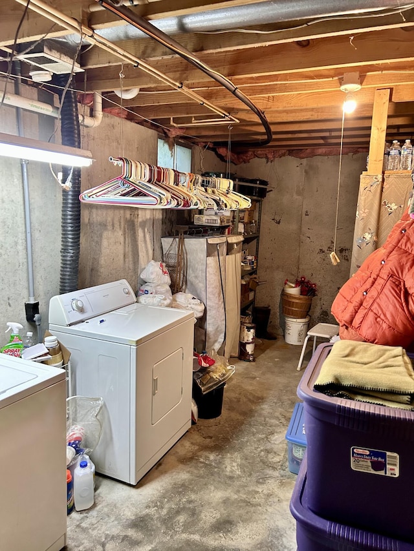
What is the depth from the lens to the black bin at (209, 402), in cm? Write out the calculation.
Edges: (193, 379), (219, 416)
Actual size across the view ≈ 37.1 cm
Apparent size = √((219 − 193)² + (416 − 379)²) = 45 px
Focal length ≈ 380 px
Depth = focal length × actual size ÷ apparent size = 380 × 37.1 ÷ 45 = 313.3 cm
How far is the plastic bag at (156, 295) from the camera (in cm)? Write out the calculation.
Edges: (137, 294), (172, 296)
Actual size across the view ≈ 31.6 cm
Apparent size = √((172 − 137)² + (296 − 294)²) = 35 px
Depth = focal length × actual size ÷ apparent size = 380 × 31.6 ÷ 35 = 343.1 cm
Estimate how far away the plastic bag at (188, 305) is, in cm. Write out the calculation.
Edges: (172, 296), (203, 312)
Actual size across the view ≈ 34.7 cm
Apparent size = √((203 − 172)² + (312 − 296)²) = 35 px
Depth = focal length × actual size ÷ apparent size = 380 × 34.7 ÷ 35 = 376.7 cm
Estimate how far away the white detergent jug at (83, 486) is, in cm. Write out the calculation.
Edges: (84, 455), (84, 510)
Actual size across the view ≈ 31.4 cm
Apparent size = 510 − 455 = 55 px
Depth = focal length × actual size ÷ apparent size = 380 × 31.4 ÷ 55 = 216.9 cm
